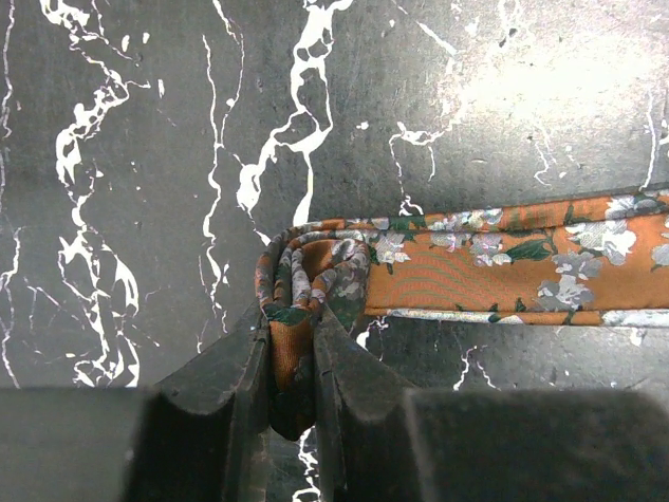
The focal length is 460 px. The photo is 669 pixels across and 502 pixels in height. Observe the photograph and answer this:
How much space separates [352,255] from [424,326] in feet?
0.15

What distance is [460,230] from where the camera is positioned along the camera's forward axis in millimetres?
176

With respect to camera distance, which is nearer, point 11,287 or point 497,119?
point 497,119

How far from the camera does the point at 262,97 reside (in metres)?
0.20

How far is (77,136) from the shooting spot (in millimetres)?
225

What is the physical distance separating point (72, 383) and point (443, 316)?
0.22m

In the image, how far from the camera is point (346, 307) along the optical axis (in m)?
0.16

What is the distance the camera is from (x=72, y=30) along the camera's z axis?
0.21 m

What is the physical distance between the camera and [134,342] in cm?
23.8

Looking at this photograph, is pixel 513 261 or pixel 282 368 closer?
pixel 282 368

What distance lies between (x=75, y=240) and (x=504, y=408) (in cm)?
25.5

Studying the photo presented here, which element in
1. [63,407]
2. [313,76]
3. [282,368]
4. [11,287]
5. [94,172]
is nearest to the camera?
[63,407]

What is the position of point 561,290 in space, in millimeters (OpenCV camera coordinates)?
(79, 14, 165)

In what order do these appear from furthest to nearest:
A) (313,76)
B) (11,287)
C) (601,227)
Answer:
(11,287), (313,76), (601,227)

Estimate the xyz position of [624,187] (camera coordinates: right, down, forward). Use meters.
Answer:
(0.101, -0.022, 0.168)

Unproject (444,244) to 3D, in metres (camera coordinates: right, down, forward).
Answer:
(0.041, -0.002, 0.174)

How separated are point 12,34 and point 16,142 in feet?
0.18

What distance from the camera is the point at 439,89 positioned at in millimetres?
177

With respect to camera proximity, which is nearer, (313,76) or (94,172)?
(313,76)

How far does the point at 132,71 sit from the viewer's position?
0.688 feet

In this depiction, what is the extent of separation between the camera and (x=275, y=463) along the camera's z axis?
0.745ft

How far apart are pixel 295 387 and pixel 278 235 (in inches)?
3.61

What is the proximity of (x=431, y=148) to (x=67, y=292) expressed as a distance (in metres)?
0.21
